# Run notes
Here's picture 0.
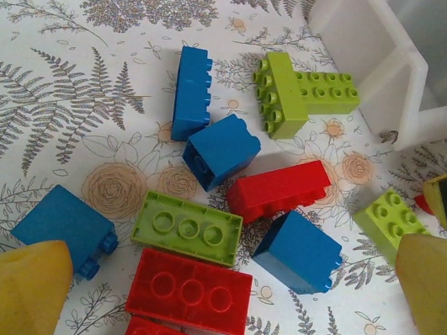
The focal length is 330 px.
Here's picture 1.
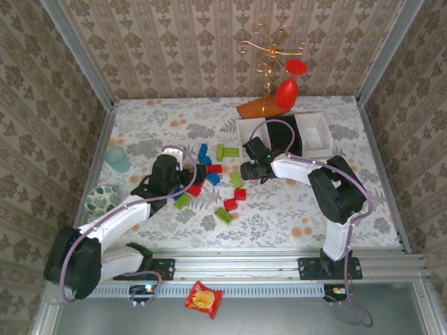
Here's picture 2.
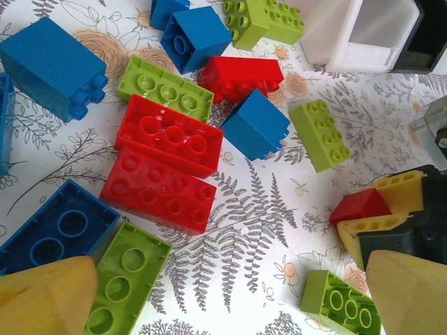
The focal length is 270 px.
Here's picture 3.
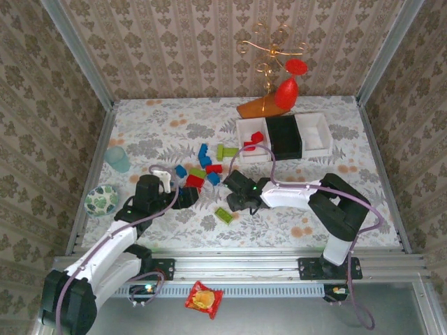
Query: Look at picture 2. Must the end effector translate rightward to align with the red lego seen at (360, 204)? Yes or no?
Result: yes
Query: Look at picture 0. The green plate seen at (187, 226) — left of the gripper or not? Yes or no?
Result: yes
